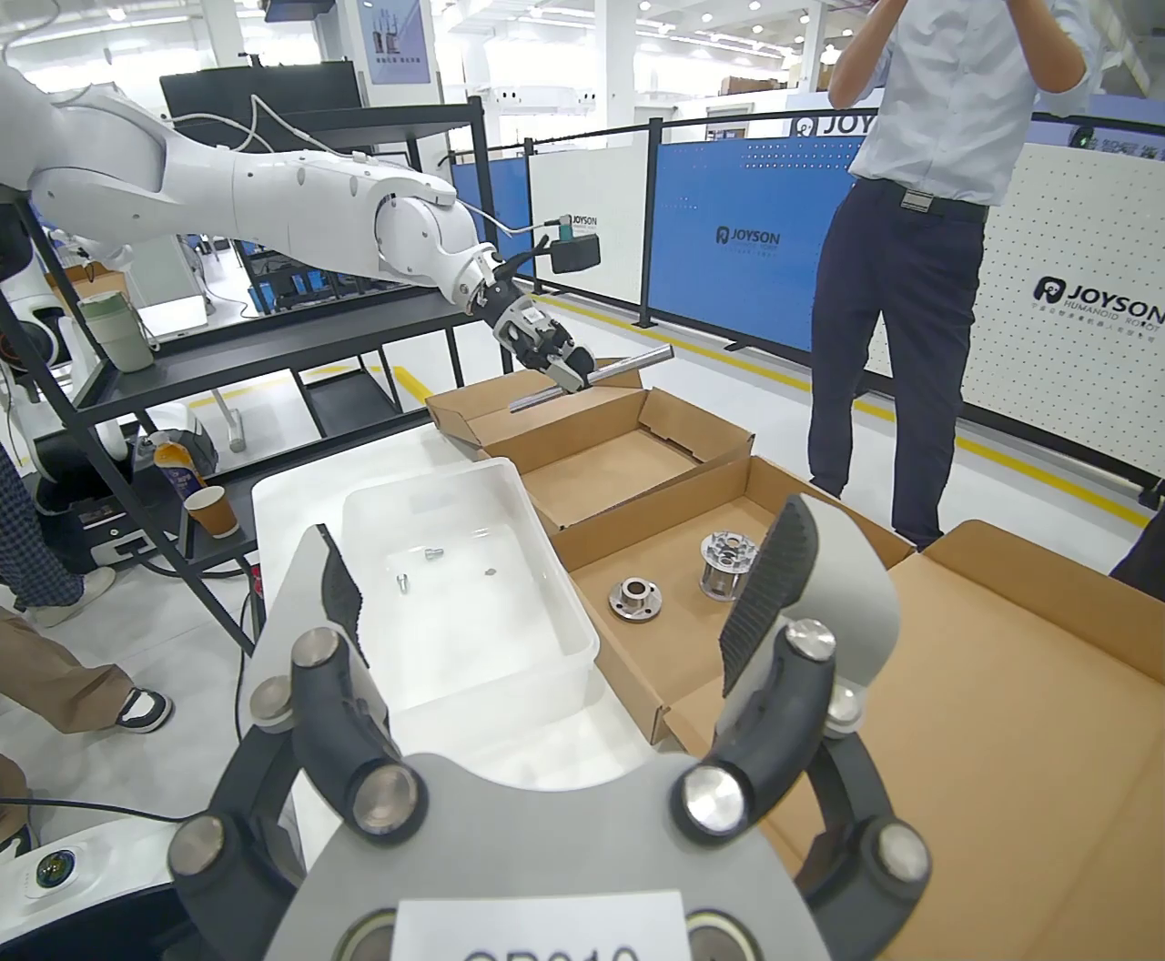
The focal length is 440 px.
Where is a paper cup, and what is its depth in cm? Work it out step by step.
Pixel: (207, 505)
Opposite edges: (200, 489), (224, 537)
Span in pixels = sqrt((224 - 200)**2 + (537 - 489)**2) = 54 px
Real span ~ 11.2 cm
Distance from the camera = focal length * real span / span in pixels = 440 * 11.2 / 54 = 91.3 cm
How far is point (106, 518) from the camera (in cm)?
122.6
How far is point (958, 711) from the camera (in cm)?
30.4
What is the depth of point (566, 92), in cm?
402.4
